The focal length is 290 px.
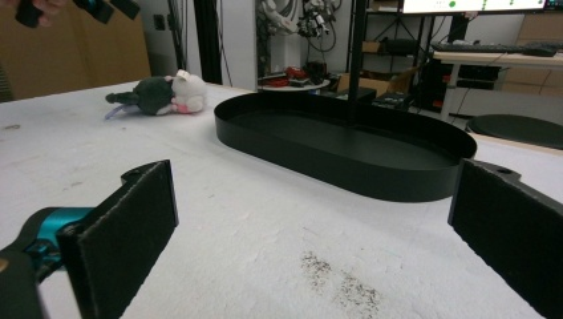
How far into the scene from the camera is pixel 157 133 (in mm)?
369

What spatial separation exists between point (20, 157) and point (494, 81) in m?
1.99

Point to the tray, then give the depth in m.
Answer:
[345, 170], 0.238 m

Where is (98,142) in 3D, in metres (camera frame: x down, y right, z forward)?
(-0.019, -0.218, 0.343)

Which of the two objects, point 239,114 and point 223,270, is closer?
point 223,270

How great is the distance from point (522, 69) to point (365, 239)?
1.83m

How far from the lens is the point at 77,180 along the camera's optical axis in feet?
0.87

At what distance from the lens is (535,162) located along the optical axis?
11.33 inches

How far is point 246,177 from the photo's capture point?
0.870ft

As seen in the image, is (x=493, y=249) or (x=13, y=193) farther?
(x=13, y=193)

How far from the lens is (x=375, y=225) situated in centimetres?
20.3

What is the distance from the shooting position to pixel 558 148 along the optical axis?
0.79 metres

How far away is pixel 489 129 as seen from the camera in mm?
921

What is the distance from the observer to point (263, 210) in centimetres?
22.1

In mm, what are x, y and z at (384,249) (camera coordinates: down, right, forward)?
(57, 65, 182)

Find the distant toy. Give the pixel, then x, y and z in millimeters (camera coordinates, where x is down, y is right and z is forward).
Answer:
(162, 93), at (-95, -173, 420)

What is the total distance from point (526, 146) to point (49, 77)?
1.78 m

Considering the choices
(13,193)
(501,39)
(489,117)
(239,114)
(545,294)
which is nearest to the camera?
(545,294)

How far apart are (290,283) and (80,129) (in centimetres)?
37.1
